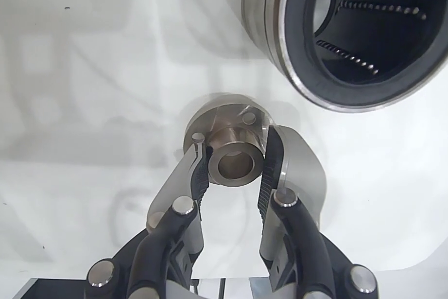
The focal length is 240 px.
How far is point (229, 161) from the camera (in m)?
0.123
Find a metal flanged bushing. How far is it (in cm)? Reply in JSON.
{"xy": [233, 125], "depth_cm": 13.4}
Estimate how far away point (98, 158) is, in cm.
15.2
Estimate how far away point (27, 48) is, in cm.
11.4
